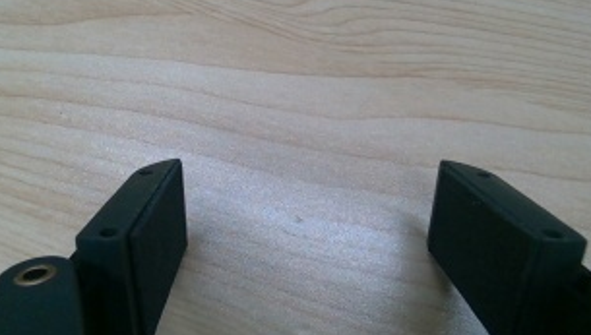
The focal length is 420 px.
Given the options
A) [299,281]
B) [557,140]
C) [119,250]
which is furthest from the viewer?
[557,140]

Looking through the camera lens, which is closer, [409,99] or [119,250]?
[119,250]

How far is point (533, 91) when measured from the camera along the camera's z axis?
13.5 centimetres

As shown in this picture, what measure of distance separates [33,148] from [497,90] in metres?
0.139

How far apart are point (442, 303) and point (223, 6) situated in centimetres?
11.6

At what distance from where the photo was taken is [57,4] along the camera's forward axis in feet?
0.469

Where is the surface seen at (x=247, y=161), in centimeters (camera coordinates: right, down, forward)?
(-1.4, -0.2, 11.7)

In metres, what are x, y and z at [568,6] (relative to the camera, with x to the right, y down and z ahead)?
(0.097, -0.057, 0.155)

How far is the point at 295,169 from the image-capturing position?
0.383ft

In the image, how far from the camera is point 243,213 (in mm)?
109

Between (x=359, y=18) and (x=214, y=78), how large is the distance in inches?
2.17

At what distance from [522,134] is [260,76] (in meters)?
0.080

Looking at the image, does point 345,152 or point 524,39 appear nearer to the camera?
point 345,152

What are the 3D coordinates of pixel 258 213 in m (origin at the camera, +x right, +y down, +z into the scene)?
(-0.010, 0.012, 0.110)

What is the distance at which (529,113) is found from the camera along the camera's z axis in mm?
131

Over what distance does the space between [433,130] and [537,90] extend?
0.039 meters

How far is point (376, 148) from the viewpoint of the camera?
12.2 centimetres

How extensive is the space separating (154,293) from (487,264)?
0.196 ft

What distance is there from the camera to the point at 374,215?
4.38 inches

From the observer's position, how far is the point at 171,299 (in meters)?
0.098

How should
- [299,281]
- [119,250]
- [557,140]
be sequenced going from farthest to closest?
[557,140], [299,281], [119,250]

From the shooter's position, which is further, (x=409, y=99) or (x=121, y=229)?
(x=409, y=99)

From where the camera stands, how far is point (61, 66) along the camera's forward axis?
13.0cm
